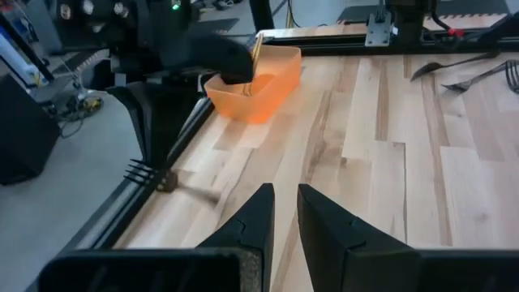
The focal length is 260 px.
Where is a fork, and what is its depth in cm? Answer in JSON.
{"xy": [460, 88], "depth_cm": 45.0}
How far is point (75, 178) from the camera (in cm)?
181.1
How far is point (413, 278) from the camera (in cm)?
3.8
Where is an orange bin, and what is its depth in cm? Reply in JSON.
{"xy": [251, 109], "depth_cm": 46.3}
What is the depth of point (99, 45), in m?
0.181
